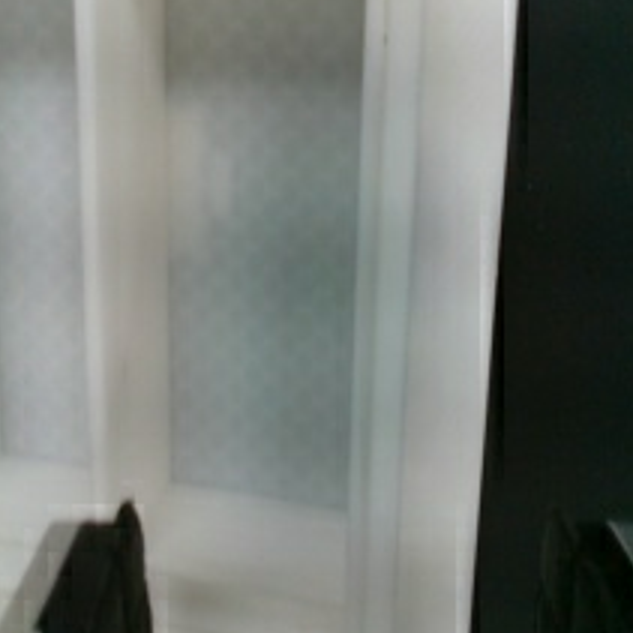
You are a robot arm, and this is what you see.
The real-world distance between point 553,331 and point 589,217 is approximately 2 centimetres.
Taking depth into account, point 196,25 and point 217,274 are 4 centimetres apart.
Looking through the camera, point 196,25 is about 14 centimetres away.
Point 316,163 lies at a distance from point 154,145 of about 5 centimetres.
